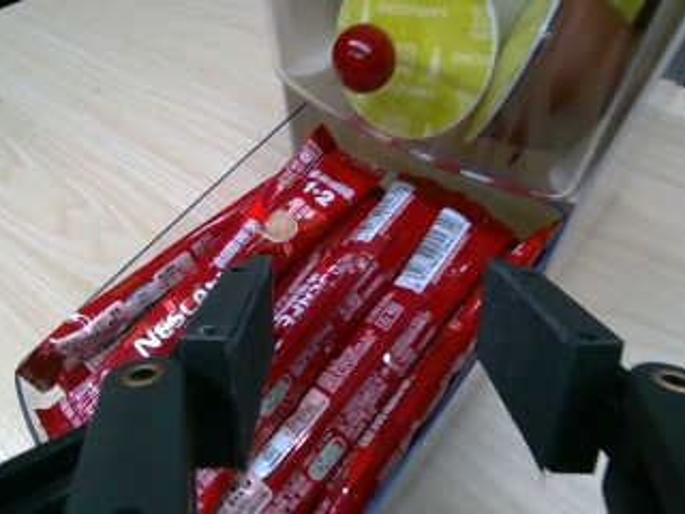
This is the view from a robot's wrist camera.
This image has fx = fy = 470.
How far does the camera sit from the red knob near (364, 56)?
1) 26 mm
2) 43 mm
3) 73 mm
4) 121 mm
4) 121 mm
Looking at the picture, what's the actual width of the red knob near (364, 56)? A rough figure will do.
16 mm
